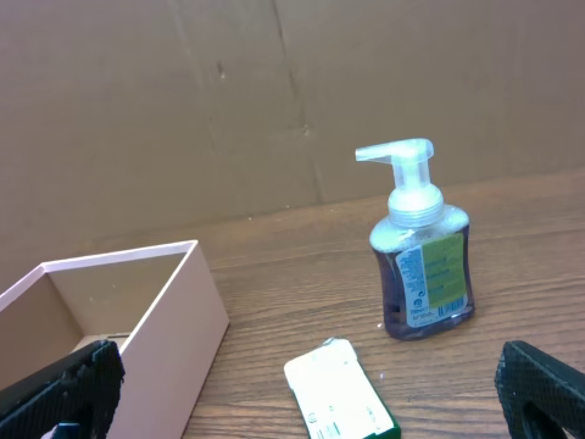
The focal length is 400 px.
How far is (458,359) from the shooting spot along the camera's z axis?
12.26 inches

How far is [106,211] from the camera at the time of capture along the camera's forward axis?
2.374 feet

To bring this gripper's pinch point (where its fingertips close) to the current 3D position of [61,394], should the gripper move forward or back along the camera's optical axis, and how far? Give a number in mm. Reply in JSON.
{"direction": "back", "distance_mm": 19}

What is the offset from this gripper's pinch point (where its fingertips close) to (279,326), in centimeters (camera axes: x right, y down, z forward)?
(-1.5, 7.3, 30.7)

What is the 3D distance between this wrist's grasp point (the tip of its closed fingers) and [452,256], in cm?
25.3

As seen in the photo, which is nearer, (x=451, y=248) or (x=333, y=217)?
(x=451, y=248)

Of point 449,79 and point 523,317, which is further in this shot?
point 449,79

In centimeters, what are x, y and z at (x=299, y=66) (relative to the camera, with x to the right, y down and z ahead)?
(1.0, -21.2, 54.6)

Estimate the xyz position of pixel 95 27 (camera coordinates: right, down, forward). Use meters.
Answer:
(-0.281, -0.275, 0.568)

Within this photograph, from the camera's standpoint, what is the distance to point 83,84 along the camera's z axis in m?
0.61

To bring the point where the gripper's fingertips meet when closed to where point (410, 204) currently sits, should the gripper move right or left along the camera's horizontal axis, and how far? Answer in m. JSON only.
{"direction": "right", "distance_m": 0.087}

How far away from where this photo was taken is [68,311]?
44.4cm

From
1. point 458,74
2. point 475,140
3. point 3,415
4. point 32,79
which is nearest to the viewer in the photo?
point 3,415

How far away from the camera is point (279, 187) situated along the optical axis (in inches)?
25.21

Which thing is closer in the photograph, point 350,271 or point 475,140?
point 350,271

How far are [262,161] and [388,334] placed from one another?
35.8 cm

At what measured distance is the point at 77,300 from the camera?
43.9 centimetres

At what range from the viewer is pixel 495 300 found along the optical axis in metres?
0.36

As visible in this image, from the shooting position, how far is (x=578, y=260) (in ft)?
1.24

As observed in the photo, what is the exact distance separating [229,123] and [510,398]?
22.34 inches

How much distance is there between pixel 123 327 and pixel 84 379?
0.41 meters

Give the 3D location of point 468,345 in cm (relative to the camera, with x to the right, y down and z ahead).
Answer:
(14.6, 10.4, 32.1)

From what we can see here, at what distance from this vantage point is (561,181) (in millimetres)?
528

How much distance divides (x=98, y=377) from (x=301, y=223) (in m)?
0.52

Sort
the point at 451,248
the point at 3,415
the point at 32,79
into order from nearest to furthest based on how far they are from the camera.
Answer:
the point at 3,415 < the point at 451,248 < the point at 32,79

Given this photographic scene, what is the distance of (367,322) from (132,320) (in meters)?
0.26

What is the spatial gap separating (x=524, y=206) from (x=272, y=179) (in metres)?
0.36
